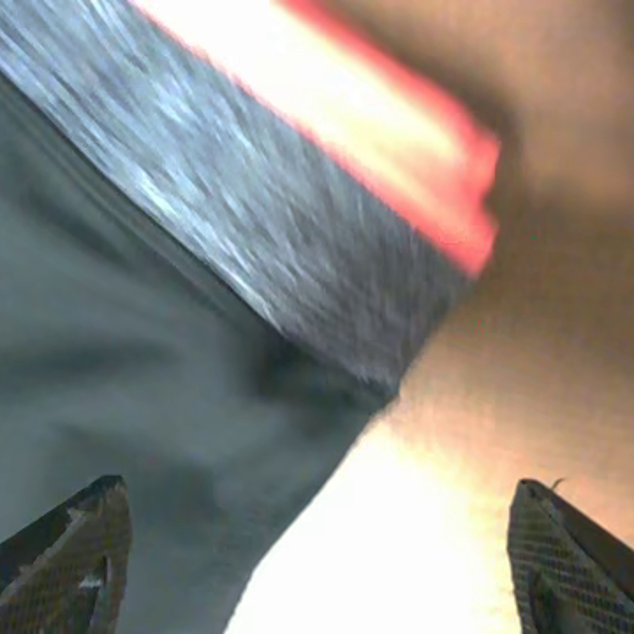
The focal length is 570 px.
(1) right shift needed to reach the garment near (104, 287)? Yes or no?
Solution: no
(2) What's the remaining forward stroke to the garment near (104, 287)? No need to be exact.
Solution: ~10 cm
